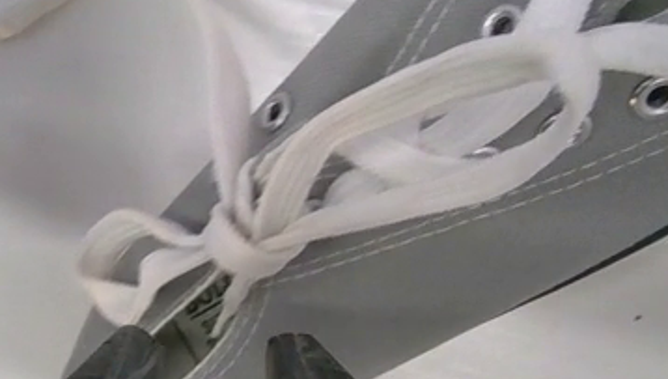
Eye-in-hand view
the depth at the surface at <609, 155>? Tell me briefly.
Looks like 15.6 centimeters.
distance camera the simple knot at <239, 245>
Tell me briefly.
Somewhere near 14.7 centimeters.
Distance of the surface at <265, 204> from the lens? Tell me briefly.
Its depth is about 14.3 centimeters.
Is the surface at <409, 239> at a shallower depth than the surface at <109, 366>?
nope
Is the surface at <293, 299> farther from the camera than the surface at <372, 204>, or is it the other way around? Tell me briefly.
The farther one is the surface at <293, 299>.
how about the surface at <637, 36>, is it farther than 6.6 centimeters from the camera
yep
